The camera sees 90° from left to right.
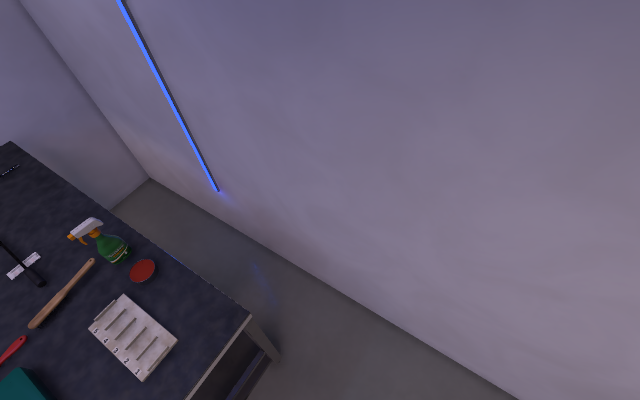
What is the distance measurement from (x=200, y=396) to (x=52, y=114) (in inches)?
68.36

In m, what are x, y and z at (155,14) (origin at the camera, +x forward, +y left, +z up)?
(1.005, 0.513, 0.578)

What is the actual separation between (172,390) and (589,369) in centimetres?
130.0

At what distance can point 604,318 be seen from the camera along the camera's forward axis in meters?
0.839

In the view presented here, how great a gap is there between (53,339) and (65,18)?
1.300m

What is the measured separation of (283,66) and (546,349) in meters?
1.246

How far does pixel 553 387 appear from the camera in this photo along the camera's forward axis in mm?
1259

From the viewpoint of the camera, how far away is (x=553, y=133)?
22.98 inches

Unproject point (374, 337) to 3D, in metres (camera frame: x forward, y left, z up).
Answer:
(1.740, -0.294, -0.742)

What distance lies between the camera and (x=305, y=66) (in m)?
0.806

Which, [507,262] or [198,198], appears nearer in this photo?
[507,262]

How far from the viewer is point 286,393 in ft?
5.280

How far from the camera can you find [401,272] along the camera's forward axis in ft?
4.250

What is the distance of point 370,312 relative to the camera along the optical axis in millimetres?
1821

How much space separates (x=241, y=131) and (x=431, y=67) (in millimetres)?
785

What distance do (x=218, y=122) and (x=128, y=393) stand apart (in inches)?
37.17

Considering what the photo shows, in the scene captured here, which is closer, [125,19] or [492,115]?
[492,115]

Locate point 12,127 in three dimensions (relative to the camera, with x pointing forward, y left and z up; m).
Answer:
(1.706, 1.627, 0.384)

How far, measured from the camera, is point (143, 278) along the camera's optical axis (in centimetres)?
112.7

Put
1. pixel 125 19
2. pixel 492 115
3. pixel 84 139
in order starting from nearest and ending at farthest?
1. pixel 492 115
2. pixel 125 19
3. pixel 84 139

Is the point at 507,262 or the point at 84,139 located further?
the point at 84,139

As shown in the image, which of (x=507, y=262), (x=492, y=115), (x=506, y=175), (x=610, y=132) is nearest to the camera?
(x=610, y=132)

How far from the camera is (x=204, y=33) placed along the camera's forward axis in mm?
936
